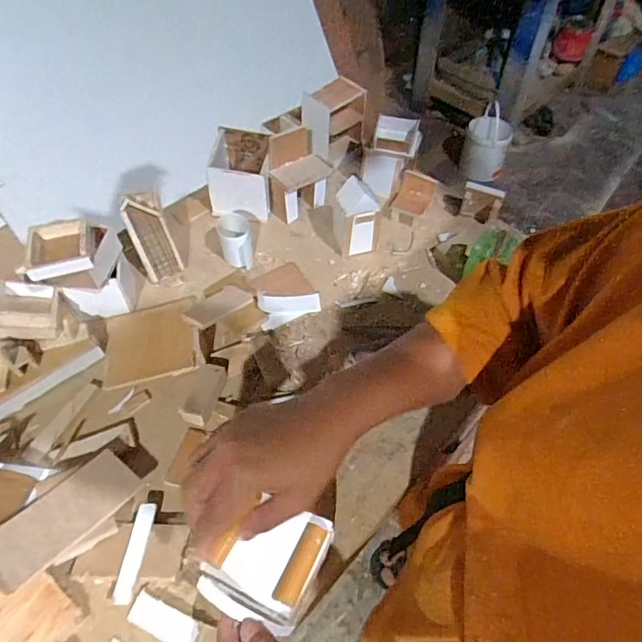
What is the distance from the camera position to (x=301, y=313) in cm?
60.8

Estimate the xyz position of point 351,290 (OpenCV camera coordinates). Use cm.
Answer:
(4.2, -4.0, 63.3)

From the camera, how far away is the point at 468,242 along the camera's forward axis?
670mm

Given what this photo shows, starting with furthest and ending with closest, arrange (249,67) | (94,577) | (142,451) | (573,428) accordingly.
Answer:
(249,67) > (142,451) > (94,577) > (573,428)

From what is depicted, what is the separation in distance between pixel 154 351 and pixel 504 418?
16.42 inches

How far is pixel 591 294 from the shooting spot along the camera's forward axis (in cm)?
31.2

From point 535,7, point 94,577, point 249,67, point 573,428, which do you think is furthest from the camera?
point 535,7

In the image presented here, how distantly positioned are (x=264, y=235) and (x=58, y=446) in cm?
36.7

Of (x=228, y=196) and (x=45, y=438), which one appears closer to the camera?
(x=45, y=438)

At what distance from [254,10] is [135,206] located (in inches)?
26.88

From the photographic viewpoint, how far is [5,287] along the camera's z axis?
556 mm

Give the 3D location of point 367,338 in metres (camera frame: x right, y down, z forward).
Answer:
(0.058, 0.021, 0.582)

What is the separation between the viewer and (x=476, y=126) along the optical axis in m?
1.921

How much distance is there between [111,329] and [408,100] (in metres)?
2.292

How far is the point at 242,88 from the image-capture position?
4.201 feet

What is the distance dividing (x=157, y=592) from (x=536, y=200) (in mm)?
1904

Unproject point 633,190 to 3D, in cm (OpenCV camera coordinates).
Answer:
(135.9, -56.9, 199.8)

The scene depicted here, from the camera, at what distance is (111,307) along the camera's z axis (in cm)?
59.4

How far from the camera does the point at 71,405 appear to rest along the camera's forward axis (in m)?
0.537

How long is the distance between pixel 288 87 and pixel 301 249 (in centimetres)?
82.4

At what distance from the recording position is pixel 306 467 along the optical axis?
0.330 meters

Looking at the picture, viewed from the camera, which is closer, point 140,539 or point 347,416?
point 347,416

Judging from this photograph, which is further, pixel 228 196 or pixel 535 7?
pixel 535 7
